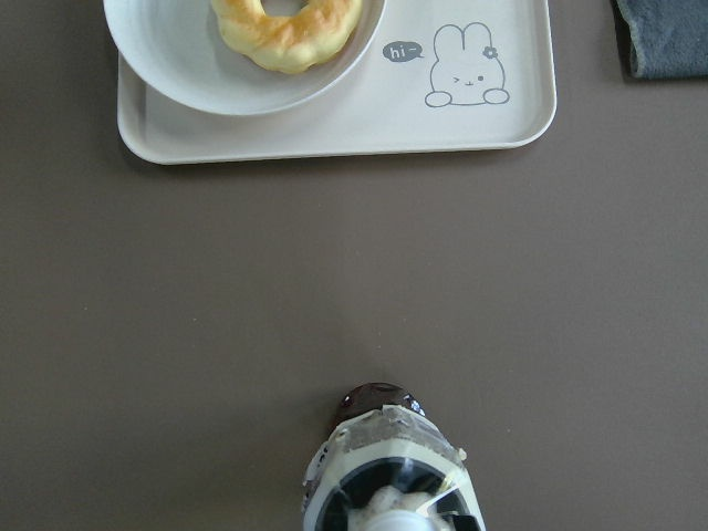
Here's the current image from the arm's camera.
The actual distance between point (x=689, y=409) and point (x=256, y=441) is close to 29.1 cm.
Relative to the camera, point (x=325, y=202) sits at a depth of 36.3 cm.
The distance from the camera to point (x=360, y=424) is 20.8 cm.
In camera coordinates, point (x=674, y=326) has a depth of 34.6 cm.
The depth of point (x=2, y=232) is 36.7 cm.
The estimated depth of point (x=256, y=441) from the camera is 34.5 cm.
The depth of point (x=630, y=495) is 33.5 cm.
